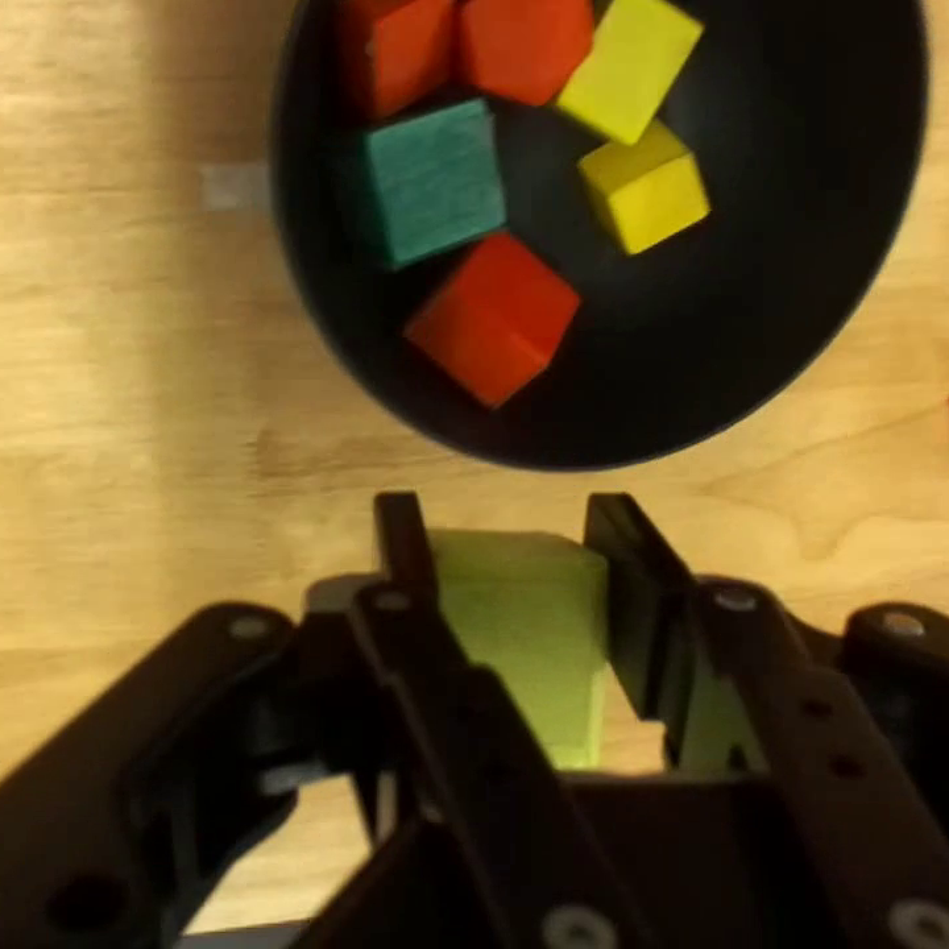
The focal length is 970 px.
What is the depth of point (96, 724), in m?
0.100
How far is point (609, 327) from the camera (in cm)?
31.4
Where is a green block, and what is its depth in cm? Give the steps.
Location: (438, 186)
Edges: (359, 208), (496, 164)
Apparent size = √((496 − 359)² + (208 − 164)²) = 144 px
True size ≈ 4.1 cm
Distance = focal length × true size / apparent size = 970 × 4.1 / 144 = 27.6 cm
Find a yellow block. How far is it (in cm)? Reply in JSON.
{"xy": [519, 633], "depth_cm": 15.0}
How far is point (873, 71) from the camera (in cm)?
24.6
